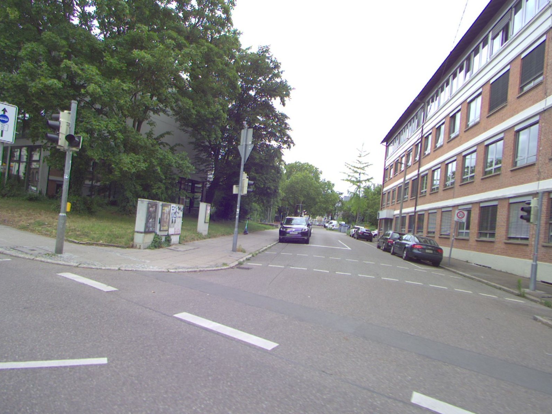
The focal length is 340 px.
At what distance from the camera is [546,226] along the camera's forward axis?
15.5m

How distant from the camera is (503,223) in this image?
1893cm

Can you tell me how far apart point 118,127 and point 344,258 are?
10864 mm

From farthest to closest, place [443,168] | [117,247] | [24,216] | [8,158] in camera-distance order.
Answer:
[443,168], [8,158], [24,216], [117,247]

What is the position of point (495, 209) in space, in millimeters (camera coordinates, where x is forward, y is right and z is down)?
(20038, 12376, 134)

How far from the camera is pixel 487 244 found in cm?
2031

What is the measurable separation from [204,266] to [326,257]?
288 inches

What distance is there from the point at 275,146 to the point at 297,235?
1295 centimetres

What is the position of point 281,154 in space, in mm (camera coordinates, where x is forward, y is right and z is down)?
(30174, 382, -4406)

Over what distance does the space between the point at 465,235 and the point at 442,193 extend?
18.1 feet

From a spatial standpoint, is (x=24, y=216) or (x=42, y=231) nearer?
(x=42, y=231)

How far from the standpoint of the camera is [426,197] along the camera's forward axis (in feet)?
106

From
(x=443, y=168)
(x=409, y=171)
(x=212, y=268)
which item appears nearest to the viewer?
(x=212, y=268)

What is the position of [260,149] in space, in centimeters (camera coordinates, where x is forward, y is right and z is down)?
(2877, -137, -462)

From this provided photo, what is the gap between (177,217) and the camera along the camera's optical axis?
492 inches

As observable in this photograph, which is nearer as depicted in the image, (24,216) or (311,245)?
(24,216)

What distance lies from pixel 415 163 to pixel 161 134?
25.9m

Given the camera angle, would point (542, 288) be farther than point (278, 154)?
No

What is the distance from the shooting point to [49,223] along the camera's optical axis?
11365 millimetres

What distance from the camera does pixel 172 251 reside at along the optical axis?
35.7ft

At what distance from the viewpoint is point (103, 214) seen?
18.6 m

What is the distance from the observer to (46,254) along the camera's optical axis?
7.47 meters

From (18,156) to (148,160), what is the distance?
1886 centimetres
